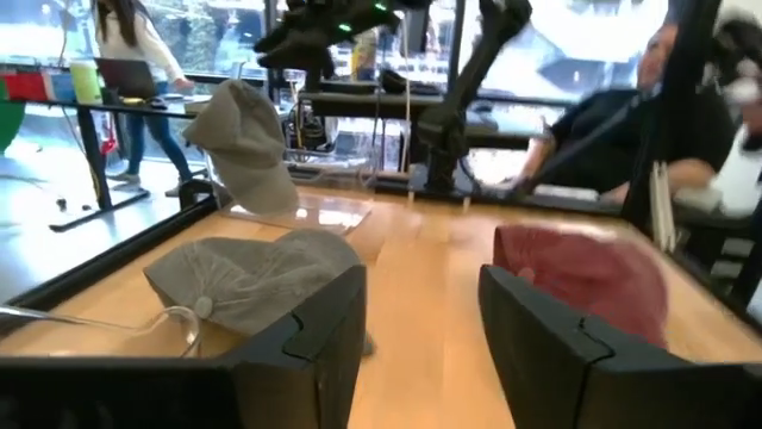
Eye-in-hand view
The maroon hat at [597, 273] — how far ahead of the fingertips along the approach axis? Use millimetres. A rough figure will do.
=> 255 mm.
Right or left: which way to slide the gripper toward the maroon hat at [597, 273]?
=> Right.
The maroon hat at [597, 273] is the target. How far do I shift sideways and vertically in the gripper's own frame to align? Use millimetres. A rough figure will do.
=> Right 207 mm, then down 132 mm.
